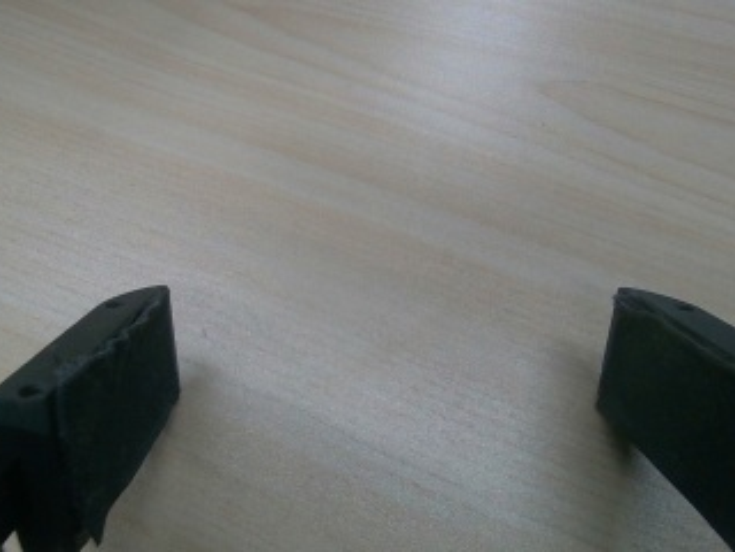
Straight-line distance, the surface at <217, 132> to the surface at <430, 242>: 0.07 meters.
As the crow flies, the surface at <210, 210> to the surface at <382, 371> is 0.06 meters.
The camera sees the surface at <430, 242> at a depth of 0.12 meters.
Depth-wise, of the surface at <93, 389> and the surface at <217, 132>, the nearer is the surface at <93, 389>.
